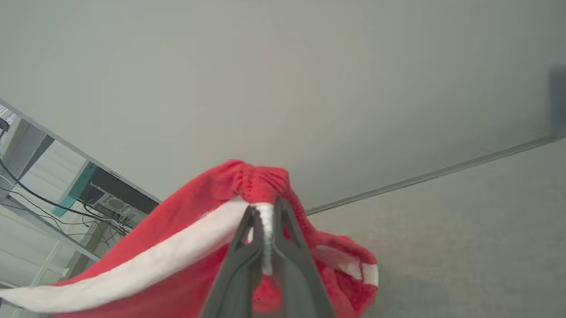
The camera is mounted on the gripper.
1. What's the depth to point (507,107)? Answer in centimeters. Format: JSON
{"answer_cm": 44.7}
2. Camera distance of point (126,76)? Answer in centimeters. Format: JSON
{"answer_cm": 46.8}
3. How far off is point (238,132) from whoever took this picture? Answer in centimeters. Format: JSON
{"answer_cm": 55.0}
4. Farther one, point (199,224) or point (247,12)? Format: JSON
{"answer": "point (247,12)"}
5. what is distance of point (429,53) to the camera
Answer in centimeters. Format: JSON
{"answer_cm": 40.0}
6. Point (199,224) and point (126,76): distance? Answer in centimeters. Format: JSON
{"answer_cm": 46.3}
